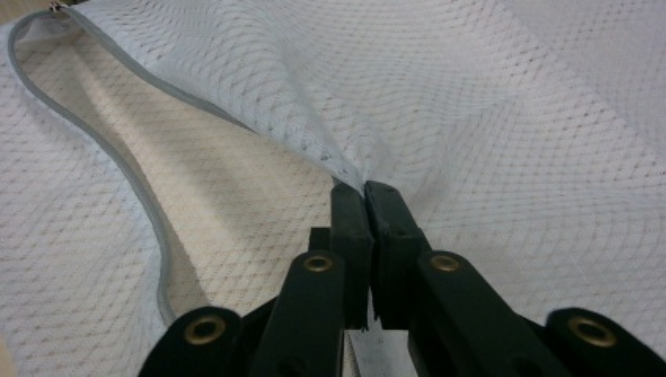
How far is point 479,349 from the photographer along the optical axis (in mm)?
49

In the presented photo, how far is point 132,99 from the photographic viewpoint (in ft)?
0.620

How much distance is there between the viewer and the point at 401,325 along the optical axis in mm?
79

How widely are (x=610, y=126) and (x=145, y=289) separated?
25.8 centimetres

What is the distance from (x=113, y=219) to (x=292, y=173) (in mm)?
91

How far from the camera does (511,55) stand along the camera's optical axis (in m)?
0.206

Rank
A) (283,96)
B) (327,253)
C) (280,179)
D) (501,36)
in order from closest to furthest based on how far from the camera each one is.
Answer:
(327,253) < (283,96) < (280,179) < (501,36)

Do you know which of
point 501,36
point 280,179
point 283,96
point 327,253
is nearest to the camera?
point 327,253

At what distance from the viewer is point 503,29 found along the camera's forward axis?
0.211 meters

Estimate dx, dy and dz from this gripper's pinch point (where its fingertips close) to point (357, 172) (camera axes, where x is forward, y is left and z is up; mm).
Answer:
(28, -1, 13)

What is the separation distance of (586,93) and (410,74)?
0.102 meters

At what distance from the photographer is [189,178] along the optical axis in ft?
0.571

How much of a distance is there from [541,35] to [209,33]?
0.642 ft

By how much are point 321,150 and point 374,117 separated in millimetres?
69

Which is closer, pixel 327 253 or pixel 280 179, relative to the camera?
pixel 327 253

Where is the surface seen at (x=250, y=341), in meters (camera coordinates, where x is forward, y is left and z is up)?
(0.063, 0.015, -0.028)

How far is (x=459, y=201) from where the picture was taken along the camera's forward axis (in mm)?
178

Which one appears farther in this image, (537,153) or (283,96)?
(537,153)

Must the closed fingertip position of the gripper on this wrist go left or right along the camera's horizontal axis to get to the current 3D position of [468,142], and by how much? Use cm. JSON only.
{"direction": "right", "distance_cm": 6.7}

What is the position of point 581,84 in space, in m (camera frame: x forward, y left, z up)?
(0.199, -0.146, 0.061)

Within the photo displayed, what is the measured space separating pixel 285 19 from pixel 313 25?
18 millimetres

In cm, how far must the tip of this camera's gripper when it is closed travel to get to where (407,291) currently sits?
4.0

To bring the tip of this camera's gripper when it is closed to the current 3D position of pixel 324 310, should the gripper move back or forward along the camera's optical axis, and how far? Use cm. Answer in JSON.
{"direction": "back", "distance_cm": 5.4}

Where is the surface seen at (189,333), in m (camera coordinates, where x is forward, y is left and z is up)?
(0.056, 0.023, -0.024)

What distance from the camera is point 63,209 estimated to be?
169 millimetres

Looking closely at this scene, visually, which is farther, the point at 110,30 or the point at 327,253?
the point at 110,30

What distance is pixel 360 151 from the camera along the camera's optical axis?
0.511 feet
